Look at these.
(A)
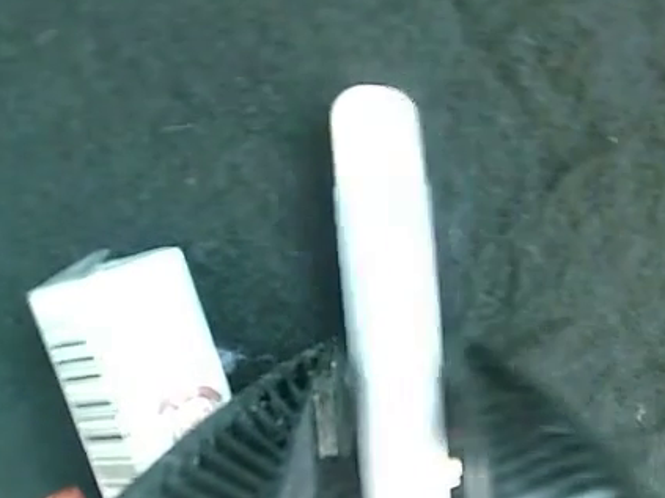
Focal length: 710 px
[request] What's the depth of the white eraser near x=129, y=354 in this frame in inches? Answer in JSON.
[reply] {"estimate_in": 5.5}
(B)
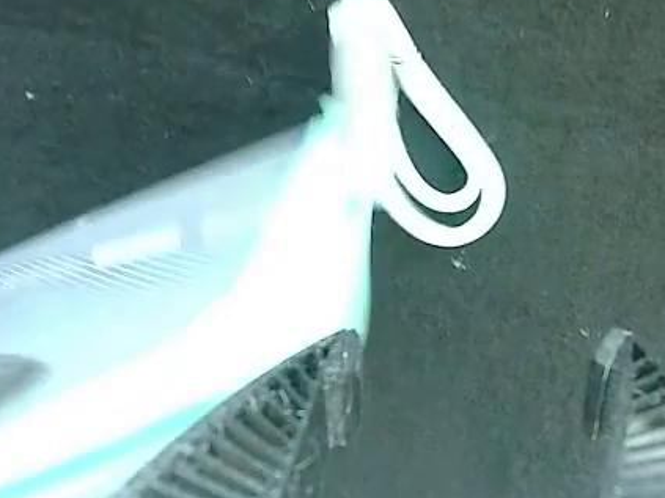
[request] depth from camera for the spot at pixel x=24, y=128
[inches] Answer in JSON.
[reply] {"estimate_in": 10.1}
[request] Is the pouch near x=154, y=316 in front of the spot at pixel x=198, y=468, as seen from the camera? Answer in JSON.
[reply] {"estimate": false}
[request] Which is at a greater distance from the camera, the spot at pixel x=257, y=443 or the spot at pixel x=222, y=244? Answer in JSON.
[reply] {"estimate": "spot at pixel x=222, y=244"}
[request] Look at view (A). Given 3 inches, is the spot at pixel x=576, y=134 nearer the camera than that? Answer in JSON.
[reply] {"estimate": false}
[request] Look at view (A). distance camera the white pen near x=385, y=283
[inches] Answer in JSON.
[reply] {"estimate_in": 5.1}
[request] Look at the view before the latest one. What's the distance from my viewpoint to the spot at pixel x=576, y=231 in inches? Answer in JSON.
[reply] {"estimate_in": 5.7}
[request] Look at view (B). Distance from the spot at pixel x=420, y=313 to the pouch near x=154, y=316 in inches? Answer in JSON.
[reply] {"estimate_in": 3.4}
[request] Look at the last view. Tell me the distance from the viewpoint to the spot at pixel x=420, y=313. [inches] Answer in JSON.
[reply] {"estimate_in": 9.7}
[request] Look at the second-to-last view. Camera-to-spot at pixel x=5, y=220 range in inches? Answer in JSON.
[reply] {"estimate_in": 5.9}
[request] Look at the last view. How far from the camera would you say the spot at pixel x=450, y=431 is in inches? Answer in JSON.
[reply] {"estimate_in": 9.6}
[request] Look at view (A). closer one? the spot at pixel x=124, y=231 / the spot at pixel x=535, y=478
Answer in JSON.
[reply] {"estimate": "spot at pixel x=535, y=478"}
